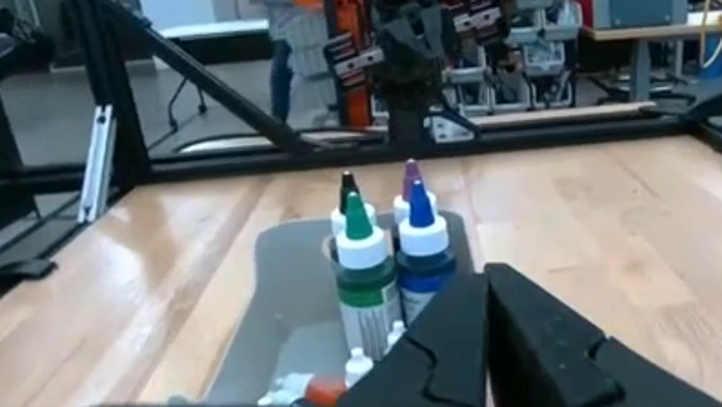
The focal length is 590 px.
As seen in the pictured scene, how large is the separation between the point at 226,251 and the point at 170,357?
0.525ft

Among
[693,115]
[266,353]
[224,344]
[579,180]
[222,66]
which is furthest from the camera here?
[222,66]

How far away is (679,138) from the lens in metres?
0.702

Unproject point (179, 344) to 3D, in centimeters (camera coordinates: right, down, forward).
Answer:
(-12.7, 9.9, 44.1)

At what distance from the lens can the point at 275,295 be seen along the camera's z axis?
0.402 meters

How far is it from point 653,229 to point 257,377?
1.156ft

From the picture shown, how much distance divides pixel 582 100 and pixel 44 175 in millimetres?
1859

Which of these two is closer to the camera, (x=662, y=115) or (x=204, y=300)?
(x=204, y=300)

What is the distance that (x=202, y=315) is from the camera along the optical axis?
0.475 meters

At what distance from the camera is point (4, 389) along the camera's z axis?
0.420 meters

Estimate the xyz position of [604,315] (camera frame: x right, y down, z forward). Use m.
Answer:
(0.168, 0.077, 0.396)

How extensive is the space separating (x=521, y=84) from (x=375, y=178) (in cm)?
156.0

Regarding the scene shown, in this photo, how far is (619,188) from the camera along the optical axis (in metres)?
0.592

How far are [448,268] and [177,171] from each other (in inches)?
20.66

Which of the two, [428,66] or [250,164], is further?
[250,164]

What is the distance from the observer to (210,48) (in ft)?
11.421

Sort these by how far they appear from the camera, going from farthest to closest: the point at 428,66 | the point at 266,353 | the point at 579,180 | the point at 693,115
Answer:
the point at 693,115, the point at 579,180, the point at 428,66, the point at 266,353

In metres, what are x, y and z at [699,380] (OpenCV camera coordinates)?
(0.193, 0.102, 0.324)

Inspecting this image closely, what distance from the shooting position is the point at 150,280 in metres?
0.540

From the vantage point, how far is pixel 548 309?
0.084m

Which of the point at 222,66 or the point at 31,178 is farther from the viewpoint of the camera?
the point at 222,66

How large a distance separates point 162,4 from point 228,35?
1.309 meters

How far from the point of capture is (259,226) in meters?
0.623
